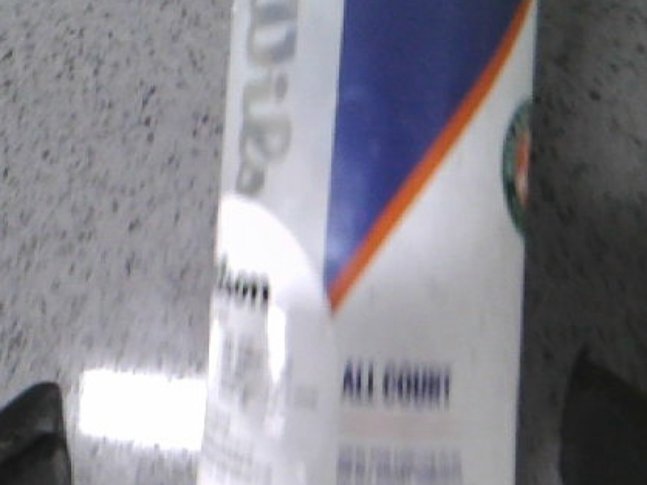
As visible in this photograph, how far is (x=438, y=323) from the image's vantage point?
4.40 inches

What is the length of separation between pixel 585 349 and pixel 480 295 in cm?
11.5

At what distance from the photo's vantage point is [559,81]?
0.727ft

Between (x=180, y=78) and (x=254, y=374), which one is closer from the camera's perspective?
(x=254, y=374)

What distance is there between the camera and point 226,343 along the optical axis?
0.12m

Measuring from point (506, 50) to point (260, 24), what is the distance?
0.127 ft

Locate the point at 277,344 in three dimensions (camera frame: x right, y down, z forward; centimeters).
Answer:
(-0.7, 1.5, 11.5)

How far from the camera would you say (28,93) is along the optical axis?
0.25 metres

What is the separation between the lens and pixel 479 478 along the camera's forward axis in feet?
0.38

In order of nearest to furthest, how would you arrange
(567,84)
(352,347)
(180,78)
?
1. (352,347)
2. (567,84)
3. (180,78)

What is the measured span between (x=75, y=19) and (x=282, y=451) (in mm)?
188

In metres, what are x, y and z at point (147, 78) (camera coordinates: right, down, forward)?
(-0.057, -0.053, 0.244)

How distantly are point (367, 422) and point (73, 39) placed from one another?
0.621 ft

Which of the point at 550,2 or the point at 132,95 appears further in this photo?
the point at 132,95

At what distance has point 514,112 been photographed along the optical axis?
11.9 centimetres

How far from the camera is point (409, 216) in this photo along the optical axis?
11.2 centimetres

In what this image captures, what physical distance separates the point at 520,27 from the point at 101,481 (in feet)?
0.63

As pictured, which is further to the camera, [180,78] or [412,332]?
[180,78]

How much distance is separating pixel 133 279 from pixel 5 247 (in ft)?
0.15

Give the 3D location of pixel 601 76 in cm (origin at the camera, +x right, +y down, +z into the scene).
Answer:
(7.9, -4.7, 22.0)

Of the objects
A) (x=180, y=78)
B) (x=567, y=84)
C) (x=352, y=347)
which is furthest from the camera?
(x=180, y=78)

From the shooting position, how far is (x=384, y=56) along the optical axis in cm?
11.2

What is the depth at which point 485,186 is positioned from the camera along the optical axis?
11.5 centimetres
